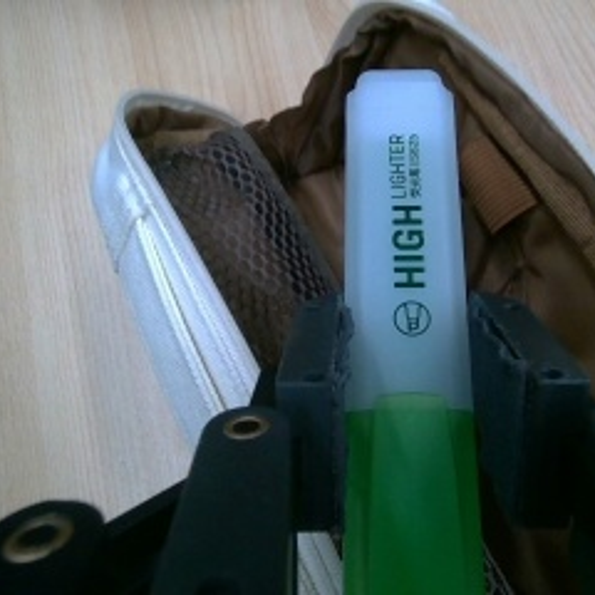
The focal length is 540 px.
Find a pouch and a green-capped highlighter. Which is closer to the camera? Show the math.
Pouch: pixel (214, 204), depth ~ 16.0 cm
Green-capped highlighter: pixel (410, 536), depth ~ 7.1 cm
Comparison: 7.1 < 16.0
Closer: green-capped highlighter
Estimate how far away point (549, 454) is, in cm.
7.1
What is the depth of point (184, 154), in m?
0.170
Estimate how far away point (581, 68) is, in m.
0.273
